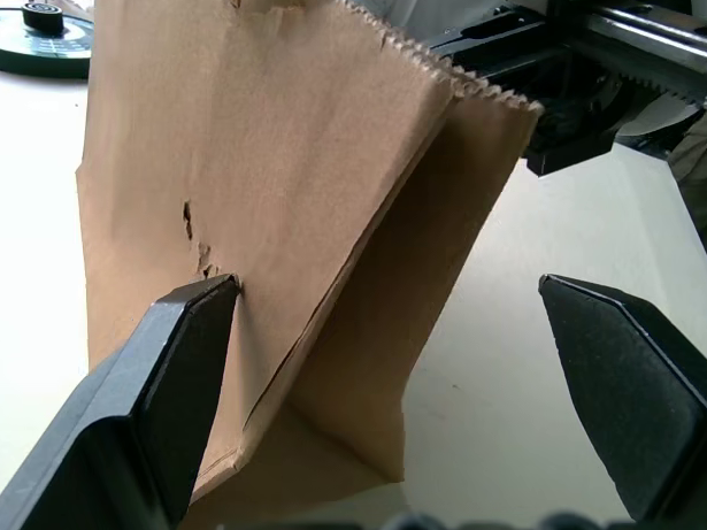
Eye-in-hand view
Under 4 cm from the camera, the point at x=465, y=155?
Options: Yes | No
No
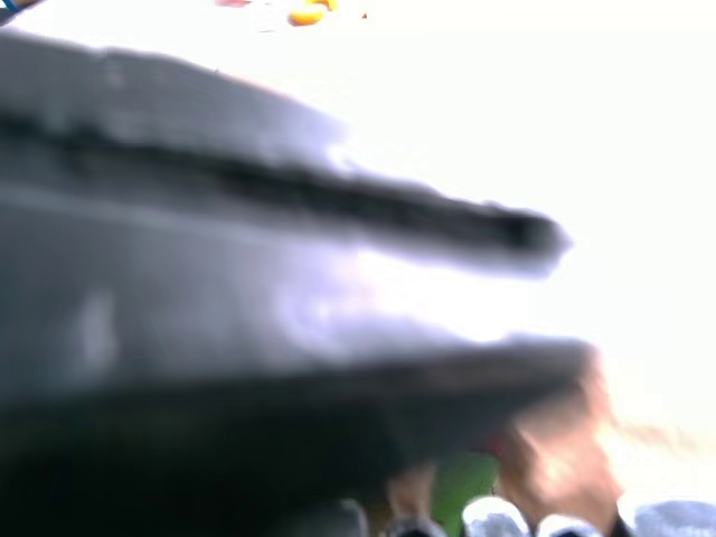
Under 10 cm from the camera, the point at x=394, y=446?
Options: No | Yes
Yes
